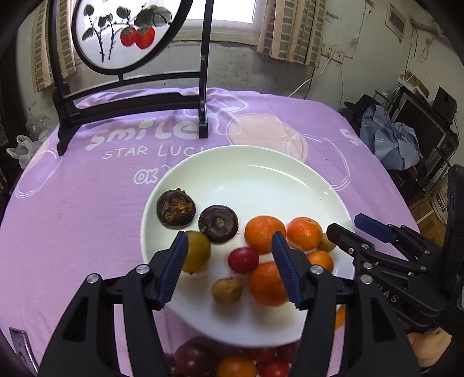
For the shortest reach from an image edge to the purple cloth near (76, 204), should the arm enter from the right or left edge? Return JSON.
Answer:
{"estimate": "left"}
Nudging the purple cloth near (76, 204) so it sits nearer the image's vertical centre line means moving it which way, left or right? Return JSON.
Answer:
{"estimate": "right"}
